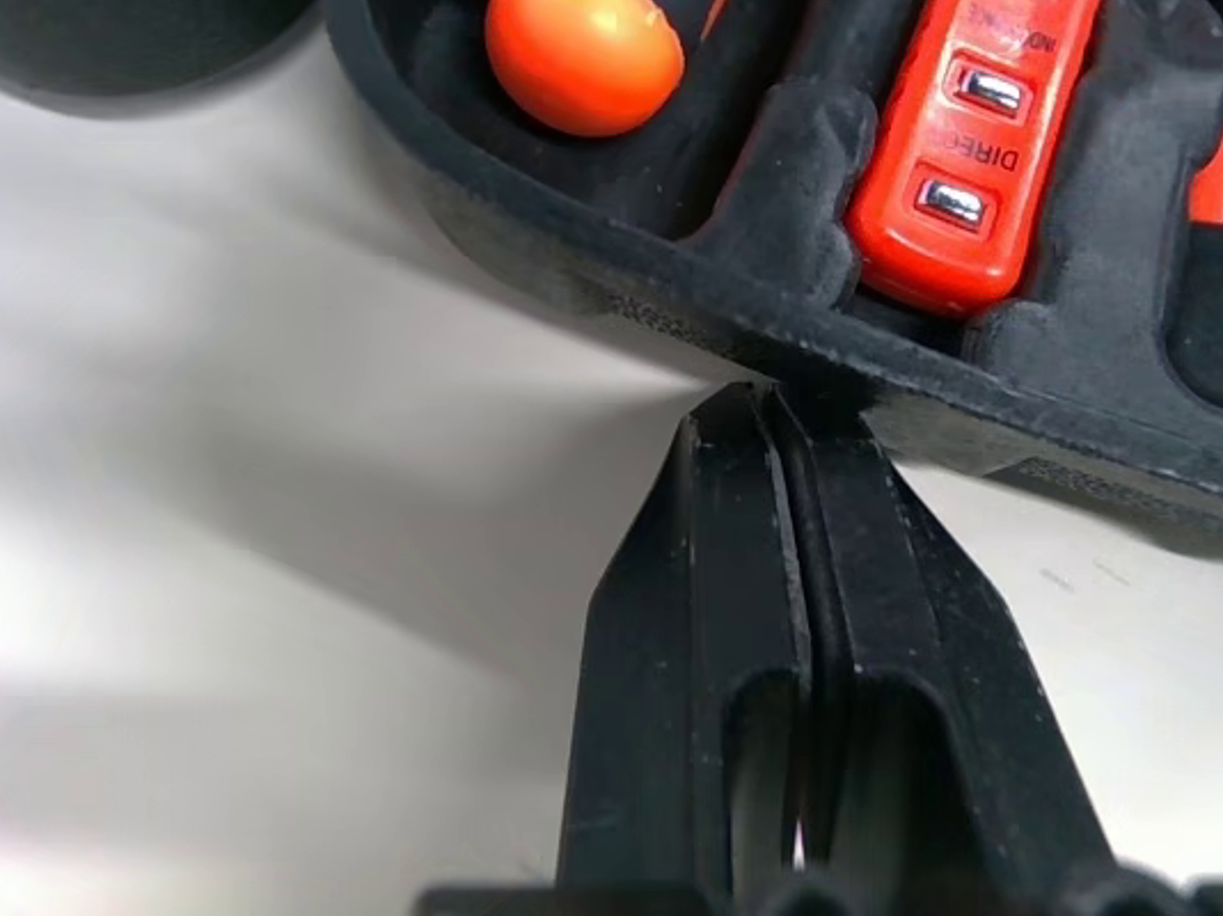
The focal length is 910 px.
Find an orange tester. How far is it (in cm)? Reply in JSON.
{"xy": [947, 204], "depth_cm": 9.3}
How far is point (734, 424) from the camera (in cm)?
8.4
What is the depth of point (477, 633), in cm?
9.4
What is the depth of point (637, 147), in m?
0.103
